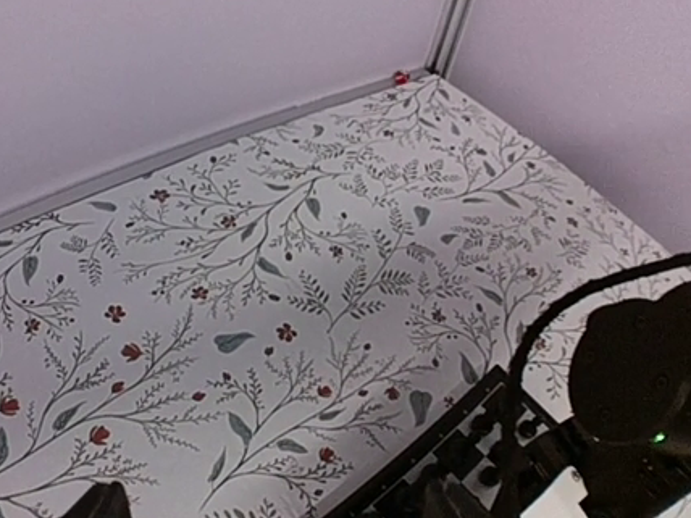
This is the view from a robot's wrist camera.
Does the surface at (296, 217) or the surface at (112, 33) sit farther from the camera?
The surface at (296, 217)
Which sits closer to the camera, the surface at (52, 421) or the surface at (125, 36), in this frame?
The surface at (52, 421)
Please estimate how far the surface at (125, 36) lies from the surface at (44, 488). A rough figure will do.
Around 391 millimetres
I'd like to know the distance between the surface at (309, 105) and the surface at (112, 33). A rough figure will do.
Around 297 millimetres
i need the depth for the surface at (309, 105)
A rough figure will do.
Around 685 millimetres
quick q: the surface at (47, 167) under 270 millimetres from the cam? Return a boolean.
False
camera to the surface at (44, 488) distance pls
A rough figure will do.
Around 313 millimetres
